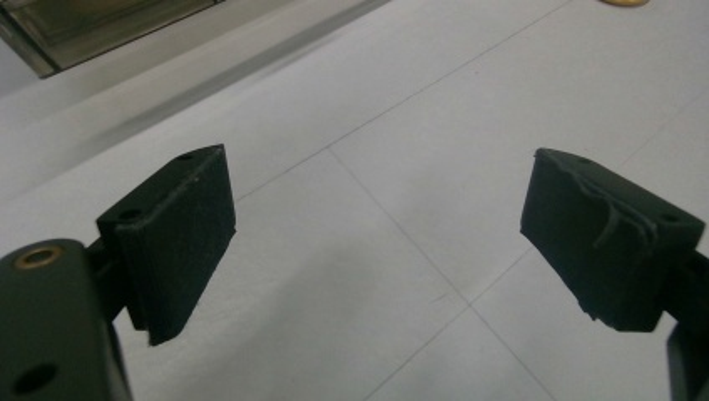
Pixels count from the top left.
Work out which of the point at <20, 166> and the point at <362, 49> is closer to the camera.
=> point at <20, 166>
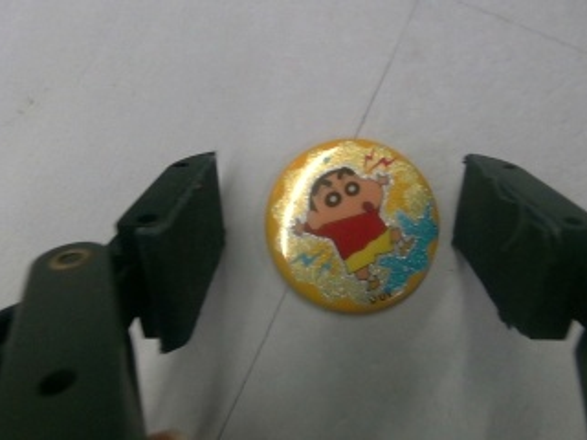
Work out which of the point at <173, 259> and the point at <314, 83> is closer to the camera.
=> point at <173, 259>
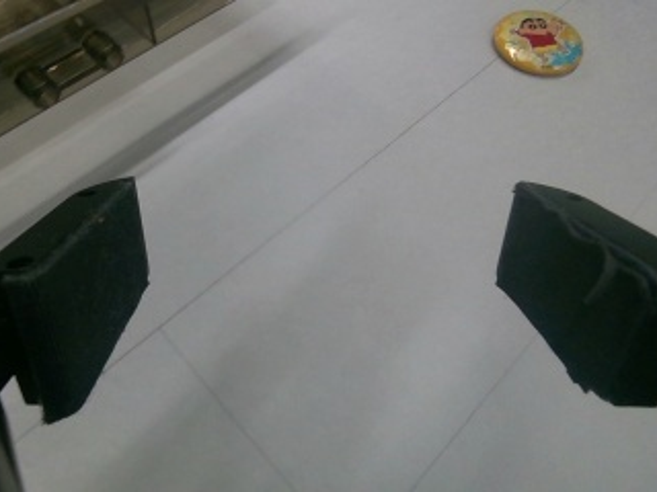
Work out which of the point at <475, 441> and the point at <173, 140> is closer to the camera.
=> point at <475, 441>
